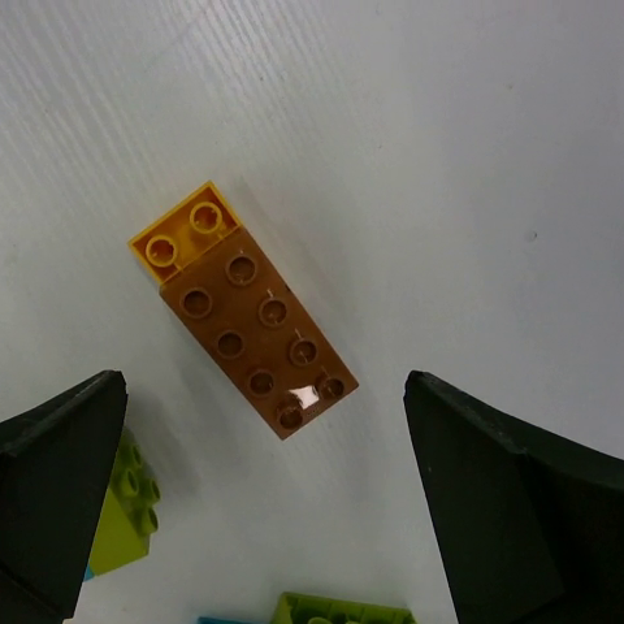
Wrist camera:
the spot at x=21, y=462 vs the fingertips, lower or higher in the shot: Lower.
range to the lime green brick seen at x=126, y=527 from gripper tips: 3in.
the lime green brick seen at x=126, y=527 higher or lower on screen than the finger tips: Lower.
